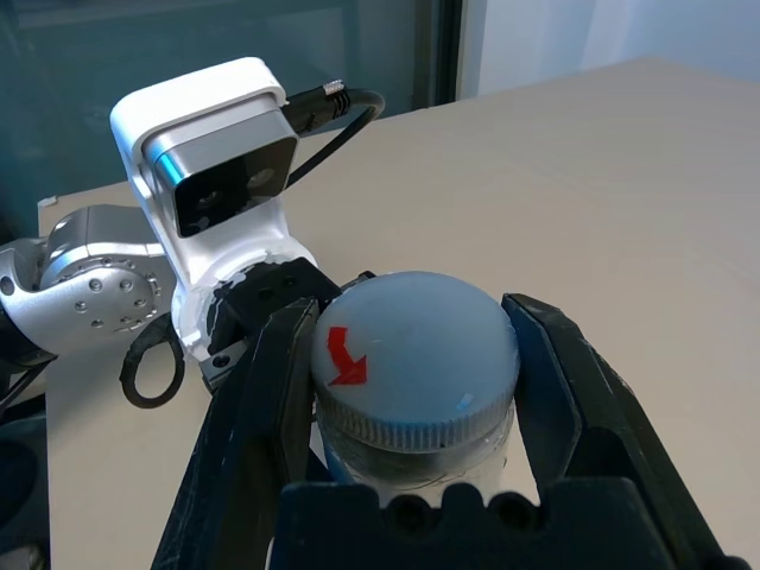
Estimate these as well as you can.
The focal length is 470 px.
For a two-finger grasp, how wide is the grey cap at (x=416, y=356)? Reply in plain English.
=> The true width of the grey cap at (x=416, y=356) is 4.8 centimeters.
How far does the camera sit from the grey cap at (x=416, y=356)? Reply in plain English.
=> The grey cap at (x=416, y=356) lies at roughly 10.7 centimeters from the camera.
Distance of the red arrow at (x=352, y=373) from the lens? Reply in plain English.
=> The range from the camera to the red arrow at (x=352, y=373) is 10.8 centimeters.
